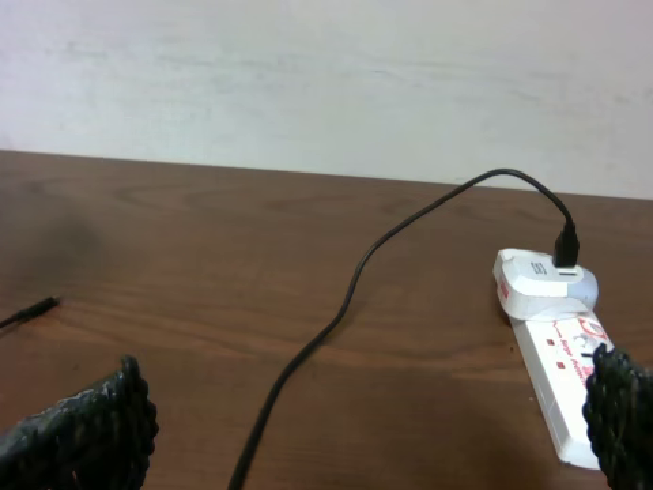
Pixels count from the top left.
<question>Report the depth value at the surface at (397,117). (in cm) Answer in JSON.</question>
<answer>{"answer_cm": 56.6}</answer>
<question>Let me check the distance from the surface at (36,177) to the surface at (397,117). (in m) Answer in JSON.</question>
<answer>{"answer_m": 0.480}</answer>
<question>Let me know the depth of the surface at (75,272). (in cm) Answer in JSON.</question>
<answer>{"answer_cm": 42.2}</answer>
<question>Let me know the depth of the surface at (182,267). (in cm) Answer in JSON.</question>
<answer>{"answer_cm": 43.0}</answer>
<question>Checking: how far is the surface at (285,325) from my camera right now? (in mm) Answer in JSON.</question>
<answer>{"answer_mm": 359}</answer>
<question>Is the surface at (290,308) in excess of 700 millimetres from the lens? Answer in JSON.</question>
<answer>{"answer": false}</answer>
